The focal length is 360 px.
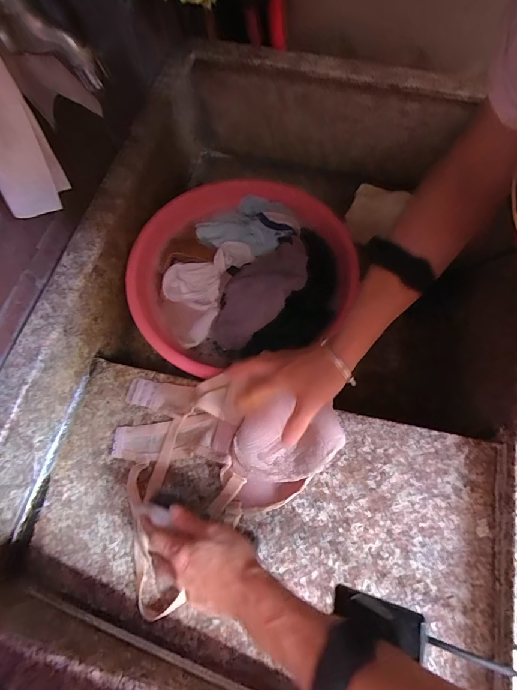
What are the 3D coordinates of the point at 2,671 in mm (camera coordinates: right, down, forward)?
(-221, 282, 311)

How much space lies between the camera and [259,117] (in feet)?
2.317

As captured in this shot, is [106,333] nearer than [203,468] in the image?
No

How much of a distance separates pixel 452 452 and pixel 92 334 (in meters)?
0.503

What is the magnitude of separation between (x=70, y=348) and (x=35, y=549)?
0.261 m

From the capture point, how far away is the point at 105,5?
1.408ft

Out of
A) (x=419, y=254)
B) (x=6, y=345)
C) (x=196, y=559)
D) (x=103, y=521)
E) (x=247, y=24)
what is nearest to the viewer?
(x=196, y=559)

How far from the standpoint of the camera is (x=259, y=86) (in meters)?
0.644

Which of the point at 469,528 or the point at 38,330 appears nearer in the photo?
the point at 469,528

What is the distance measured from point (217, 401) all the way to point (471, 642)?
0.346 m

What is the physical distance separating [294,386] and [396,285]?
141 mm

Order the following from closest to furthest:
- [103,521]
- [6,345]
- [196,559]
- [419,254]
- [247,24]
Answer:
[196,559] < [419,254] < [6,345] < [103,521] < [247,24]

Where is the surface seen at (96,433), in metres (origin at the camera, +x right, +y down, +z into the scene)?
(-0.229, 0.125, 0.509)

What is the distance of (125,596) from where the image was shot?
41.9 centimetres

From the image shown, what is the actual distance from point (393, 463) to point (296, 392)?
5.87 inches

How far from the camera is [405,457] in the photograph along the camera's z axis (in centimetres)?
41.5

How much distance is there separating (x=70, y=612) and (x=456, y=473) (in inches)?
18.54

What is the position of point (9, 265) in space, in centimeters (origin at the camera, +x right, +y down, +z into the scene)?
(-27.3, -8.7, 39.6)

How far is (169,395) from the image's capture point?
0.504 meters

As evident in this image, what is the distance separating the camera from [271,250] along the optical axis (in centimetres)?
57.7

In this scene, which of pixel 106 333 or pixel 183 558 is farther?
pixel 106 333

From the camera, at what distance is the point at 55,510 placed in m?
0.478

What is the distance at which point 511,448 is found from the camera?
377mm
